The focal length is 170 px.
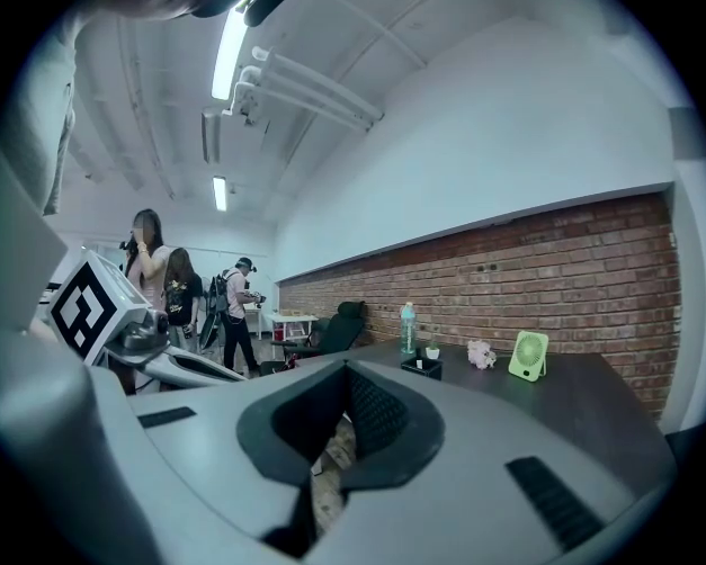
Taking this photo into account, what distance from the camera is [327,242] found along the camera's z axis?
6.664 ft

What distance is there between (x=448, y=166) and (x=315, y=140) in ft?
6.61

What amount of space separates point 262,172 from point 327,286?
2.44 meters

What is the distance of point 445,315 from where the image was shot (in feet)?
3.29

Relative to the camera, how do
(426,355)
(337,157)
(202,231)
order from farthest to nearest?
1. (202,231)
2. (337,157)
3. (426,355)

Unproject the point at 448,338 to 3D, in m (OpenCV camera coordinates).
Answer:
(0.606, 0.355, 0.973)

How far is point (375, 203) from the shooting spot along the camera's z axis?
1.38 meters

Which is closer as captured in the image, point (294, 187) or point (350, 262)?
point (350, 262)

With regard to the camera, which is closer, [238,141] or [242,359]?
[238,141]

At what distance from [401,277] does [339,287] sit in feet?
2.98

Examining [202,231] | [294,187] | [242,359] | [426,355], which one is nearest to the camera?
[426,355]

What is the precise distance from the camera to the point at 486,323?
796mm

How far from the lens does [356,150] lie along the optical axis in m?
1.64

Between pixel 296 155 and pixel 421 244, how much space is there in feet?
7.94

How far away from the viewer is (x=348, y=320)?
5.106 feet

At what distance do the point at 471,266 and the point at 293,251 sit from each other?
115.57 inches

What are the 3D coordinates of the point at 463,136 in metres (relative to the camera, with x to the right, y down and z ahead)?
(0.684, -0.896, 0.743)

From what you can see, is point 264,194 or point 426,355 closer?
point 426,355

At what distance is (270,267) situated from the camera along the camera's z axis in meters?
4.43

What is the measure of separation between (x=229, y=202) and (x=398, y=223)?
4.17 meters

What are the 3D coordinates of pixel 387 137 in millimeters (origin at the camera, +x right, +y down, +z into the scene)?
(322, -1318, 1256)

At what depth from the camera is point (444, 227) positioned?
900 mm

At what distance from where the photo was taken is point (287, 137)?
6.243ft
